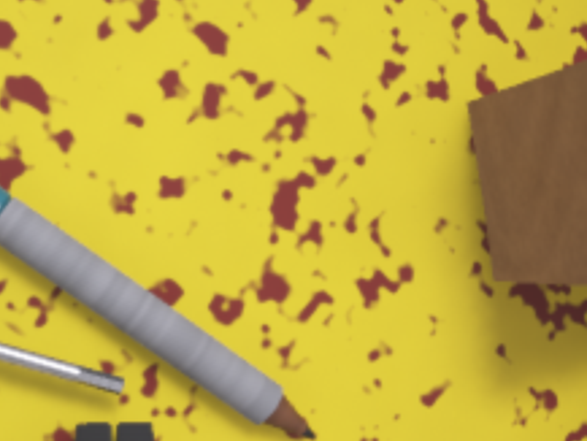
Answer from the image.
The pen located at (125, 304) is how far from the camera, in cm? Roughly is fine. 17
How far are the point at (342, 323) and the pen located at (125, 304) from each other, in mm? 54
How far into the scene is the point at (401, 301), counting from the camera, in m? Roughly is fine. 0.20
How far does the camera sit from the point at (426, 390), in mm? 200
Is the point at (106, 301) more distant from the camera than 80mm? Yes.
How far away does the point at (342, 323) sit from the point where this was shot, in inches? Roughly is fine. 8
